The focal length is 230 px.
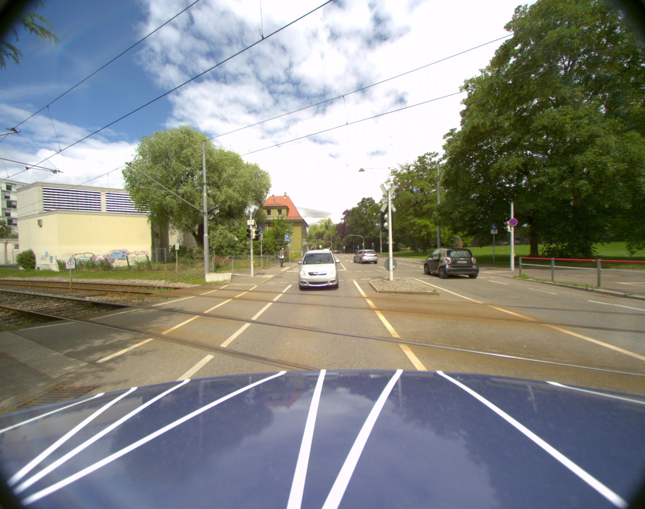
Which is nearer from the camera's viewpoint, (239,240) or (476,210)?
(476,210)

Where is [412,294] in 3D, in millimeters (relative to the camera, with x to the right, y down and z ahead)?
(2864, 1211, 7339)

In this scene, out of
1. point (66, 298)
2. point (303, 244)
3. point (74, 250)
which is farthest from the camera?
point (303, 244)

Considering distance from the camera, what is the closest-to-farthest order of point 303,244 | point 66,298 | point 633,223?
point 66,298
point 633,223
point 303,244

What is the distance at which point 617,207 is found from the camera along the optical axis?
12.9 meters

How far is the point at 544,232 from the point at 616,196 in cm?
953

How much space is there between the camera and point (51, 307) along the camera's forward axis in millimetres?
8923

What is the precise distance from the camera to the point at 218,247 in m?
28.0

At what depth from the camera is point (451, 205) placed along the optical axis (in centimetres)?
1730

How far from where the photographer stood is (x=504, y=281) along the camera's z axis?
30.2 feet

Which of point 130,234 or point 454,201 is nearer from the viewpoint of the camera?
point 454,201

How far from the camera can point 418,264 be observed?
59.9ft

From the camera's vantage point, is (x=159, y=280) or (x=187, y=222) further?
(x=187, y=222)

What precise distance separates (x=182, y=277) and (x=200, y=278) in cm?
164

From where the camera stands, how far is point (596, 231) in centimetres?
1300

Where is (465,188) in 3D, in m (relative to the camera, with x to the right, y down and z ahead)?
(11.30, -5.44, 18.07)

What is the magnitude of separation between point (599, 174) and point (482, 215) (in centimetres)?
718

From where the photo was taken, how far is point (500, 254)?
21.7 meters

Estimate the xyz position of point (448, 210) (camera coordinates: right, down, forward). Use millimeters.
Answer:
(10297, -3795, 18652)

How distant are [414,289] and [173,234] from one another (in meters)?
40.1

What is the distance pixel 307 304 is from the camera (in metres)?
7.35

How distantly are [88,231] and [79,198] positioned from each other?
20.4 ft

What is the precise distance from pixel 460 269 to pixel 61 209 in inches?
1763
